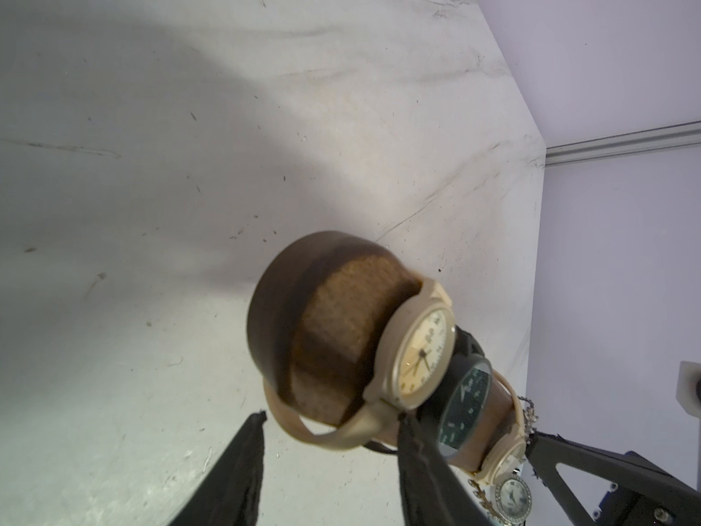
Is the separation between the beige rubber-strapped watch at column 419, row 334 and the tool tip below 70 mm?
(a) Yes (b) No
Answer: a
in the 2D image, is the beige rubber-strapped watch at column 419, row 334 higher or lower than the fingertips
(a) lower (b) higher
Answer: b
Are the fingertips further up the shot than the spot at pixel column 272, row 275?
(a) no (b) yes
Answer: a
